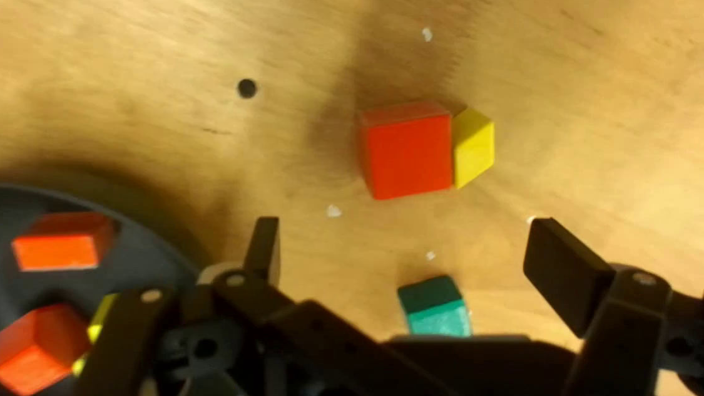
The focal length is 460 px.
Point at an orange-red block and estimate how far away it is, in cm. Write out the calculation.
Location: (38, 346)
Edge pixels: (19, 319), (58, 380)
Apparent span = sqrt((58 - 19)^2 + (380 - 319)^2) = 72 px
Real span: about 3.6 cm
Distance = focal length * real span / apparent span = 460 * 3.6 / 72 = 23.0 cm
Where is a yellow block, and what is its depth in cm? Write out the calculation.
Location: (472, 125)
Edge pixels: (472, 109), (475, 177)
Apparent span = sqrt((475 - 472)^2 + (177 - 109)^2) = 68 px
Real span: about 3.3 cm
Distance = focal length * real span / apparent span = 460 * 3.3 / 68 = 22.3 cm
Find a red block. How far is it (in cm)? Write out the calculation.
Location: (405, 130)
Edge pixels: (400, 104), (415, 193)
Apparent span = sqrt((415 - 400)^2 + (193 - 104)^2) = 90 px
Real span: about 4.2 cm
Distance = focal length * real span / apparent span = 460 * 4.2 / 90 = 21.5 cm
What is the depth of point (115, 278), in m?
0.244
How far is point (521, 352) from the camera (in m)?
0.092
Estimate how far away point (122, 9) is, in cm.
19.4
